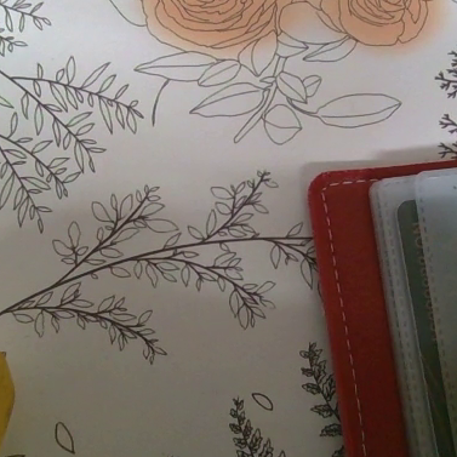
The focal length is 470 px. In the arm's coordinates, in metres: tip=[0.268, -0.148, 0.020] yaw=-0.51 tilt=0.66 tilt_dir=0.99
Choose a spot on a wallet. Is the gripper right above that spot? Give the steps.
Wallet: at (350, 318)
Spot straight below the gripper: (239, 363)
Offset right in the image ≈ 0.025 m
Offset up in the image ≈ 0.009 m
Image right, in the arm's axes = (cos(yaw), sin(yaw)) = (cos(-0.51), sin(-0.51)) = (0.873, -0.488)
Image up, in the arm's axes = (-sin(yaw), cos(yaw)) = (0.488, 0.873)
Move = offset right * image right + offset up * image up = 0.025 * (0.873, -0.488) + 0.009 * (0.488, 0.873) = (0.026, -0.004) m
New position = tip + move = (0.268, -0.148) + (0.026, -0.004) = (0.294, -0.152) m
Length of the move = sqrt(0.026^2 + (-0.004)^2) = 0.026 m
Lined up (within 0.02 m)? 0.026 >= 0.02, so no
